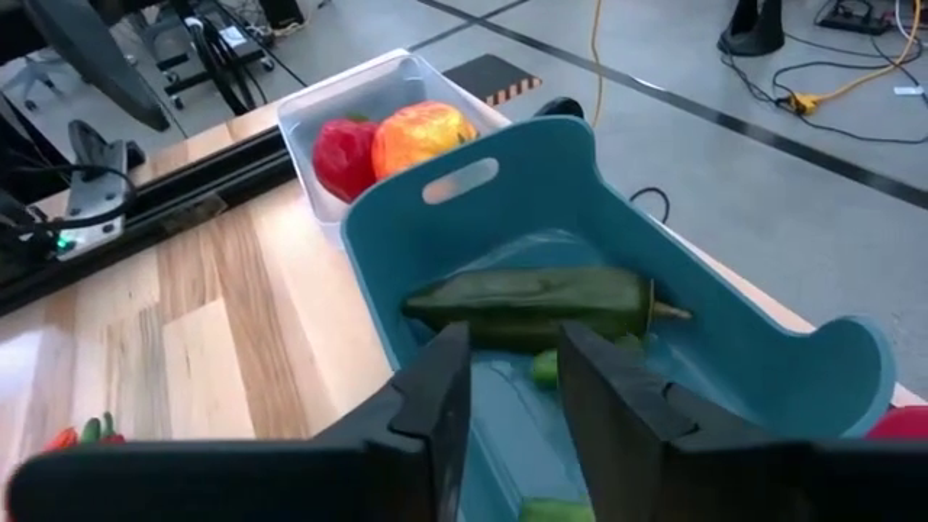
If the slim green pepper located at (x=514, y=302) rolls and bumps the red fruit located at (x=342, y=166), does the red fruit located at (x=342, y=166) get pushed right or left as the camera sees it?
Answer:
left
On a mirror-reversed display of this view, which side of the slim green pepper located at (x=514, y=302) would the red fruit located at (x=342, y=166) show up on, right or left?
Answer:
right
